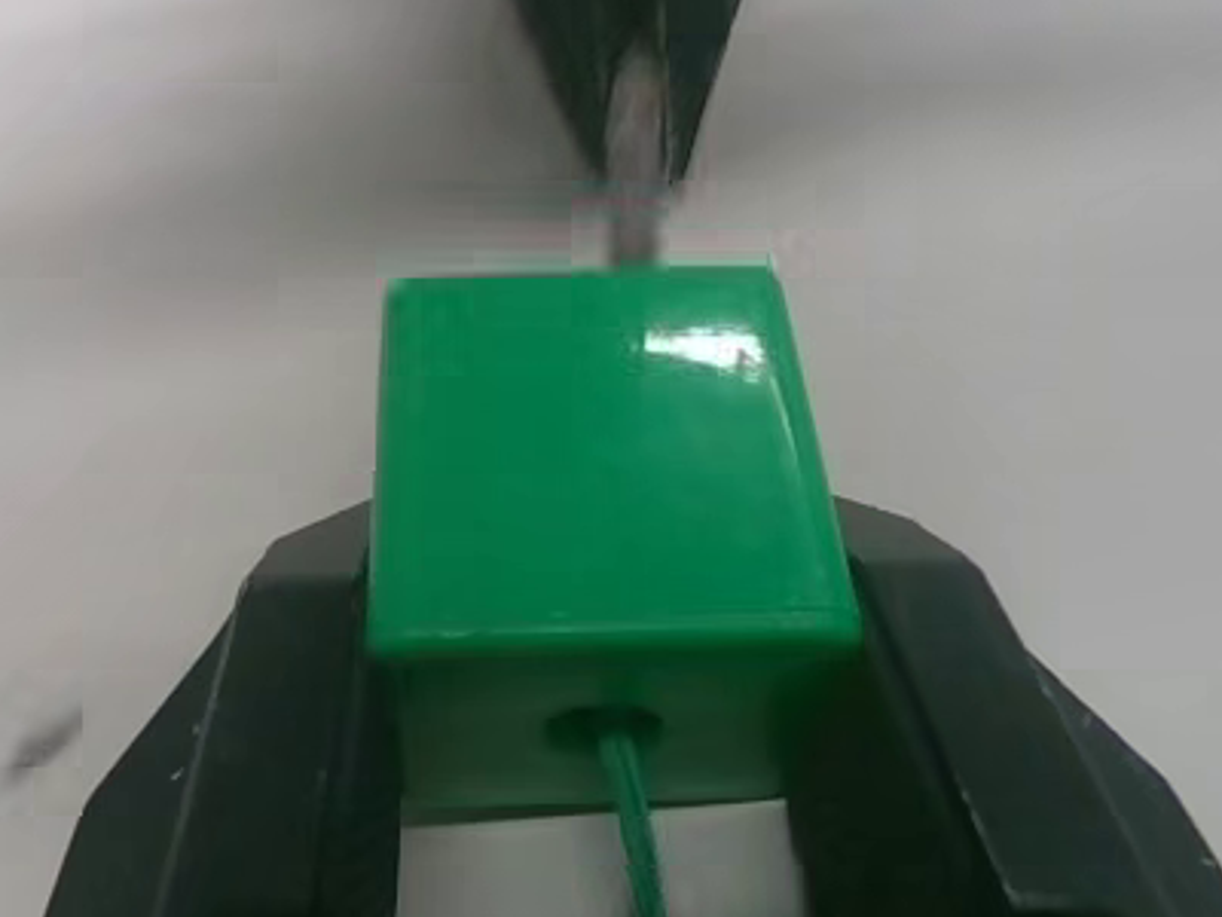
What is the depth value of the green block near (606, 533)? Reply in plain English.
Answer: About 7.3cm from the camera.
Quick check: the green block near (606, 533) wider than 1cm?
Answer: Yes.
